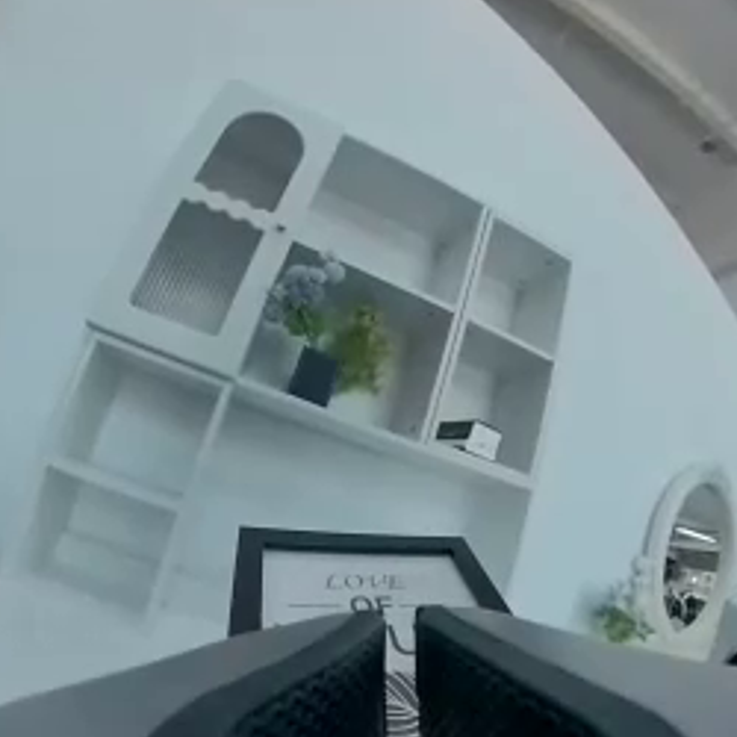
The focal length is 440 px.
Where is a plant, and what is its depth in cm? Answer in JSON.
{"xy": [361, 346], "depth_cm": 102.1}
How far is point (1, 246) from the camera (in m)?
0.916
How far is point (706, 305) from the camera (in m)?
1.844
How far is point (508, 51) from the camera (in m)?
1.635
